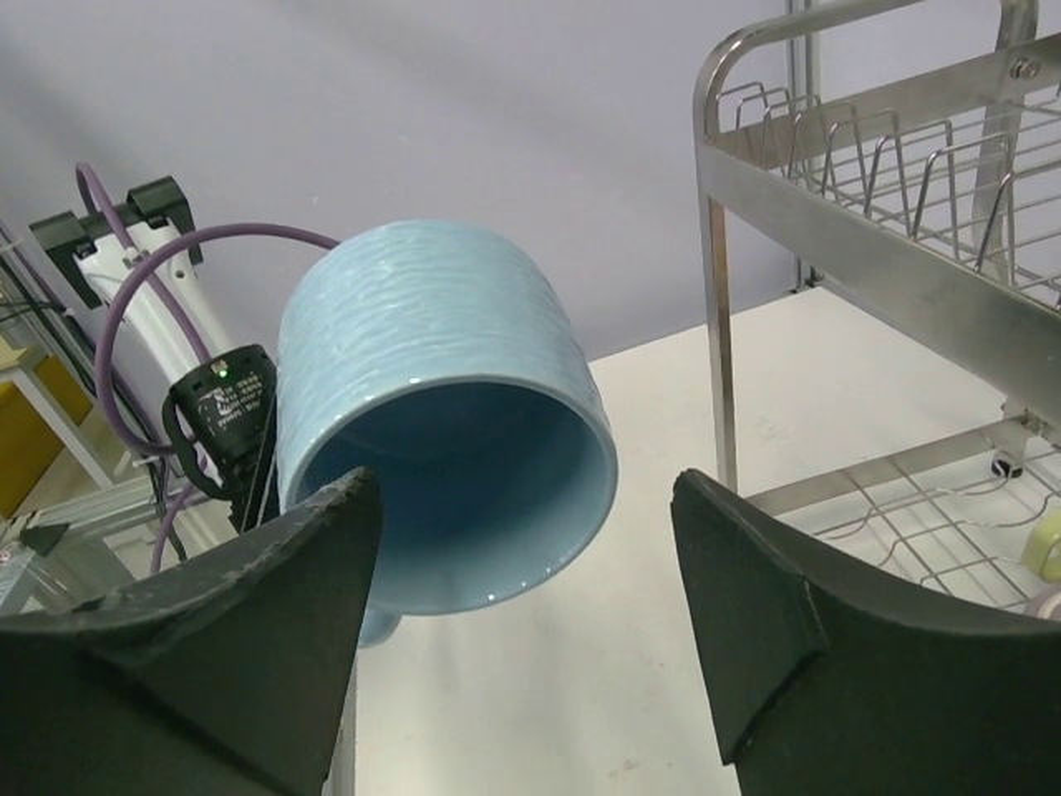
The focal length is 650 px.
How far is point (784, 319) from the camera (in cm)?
89.9
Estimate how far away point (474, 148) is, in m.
0.821
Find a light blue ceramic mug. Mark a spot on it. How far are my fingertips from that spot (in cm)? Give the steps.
Where the fingertips would meet: at (526, 479), depth ≈ 14.9 cm
Light blue ceramic mug: at (436, 372), depth ≈ 14.5 cm
Ahead = object depth − fingertip depth = 14.5 − 14.9 = -0.4 cm
Right of the fingertips ≈ -2.0 cm
Down from the fingertips ≈ -2.4 cm
Total distance = √(ahead² + right² + down²) = √((-0.4)² + (-2.0)² + (-2.4)²) = 3.1 cm
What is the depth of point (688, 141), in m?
0.877
